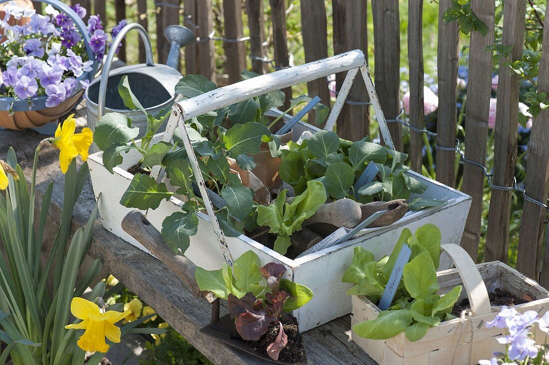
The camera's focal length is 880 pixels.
Comparing the galvanized watering can and the lettuce seedling near (x=410, y=289), the smaller distance from the camera belongs to the lettuce seedling.
Edge to edge, the lettuce seedling near (x=410, y=289) spans 0.14m.
The real-world width of the white wooden trug basket near (x=231, y=247) is close to 0.33m.
